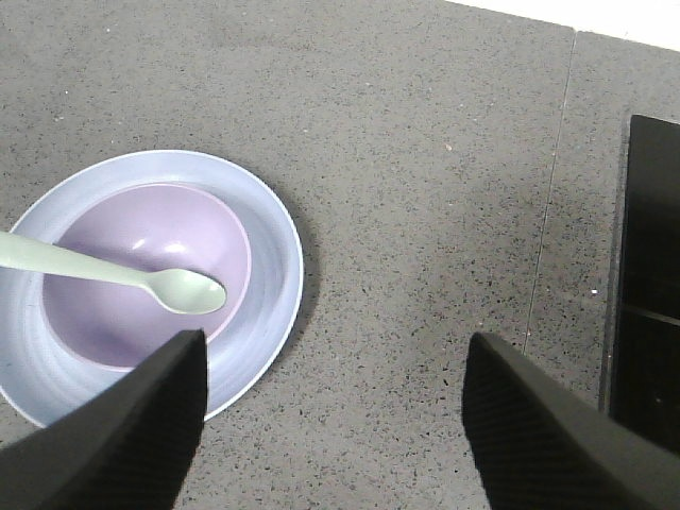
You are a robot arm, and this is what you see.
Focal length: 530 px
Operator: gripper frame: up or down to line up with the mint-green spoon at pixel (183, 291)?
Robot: down
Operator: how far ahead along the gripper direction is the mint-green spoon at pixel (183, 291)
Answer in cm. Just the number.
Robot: 23.6
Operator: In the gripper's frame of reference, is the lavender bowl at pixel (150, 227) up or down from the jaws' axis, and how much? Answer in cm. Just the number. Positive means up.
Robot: -6.6
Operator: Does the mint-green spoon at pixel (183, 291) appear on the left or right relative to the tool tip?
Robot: left
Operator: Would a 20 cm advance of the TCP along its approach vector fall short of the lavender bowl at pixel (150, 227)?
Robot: Yes.
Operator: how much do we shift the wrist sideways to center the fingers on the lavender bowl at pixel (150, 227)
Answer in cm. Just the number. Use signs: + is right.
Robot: -14.0
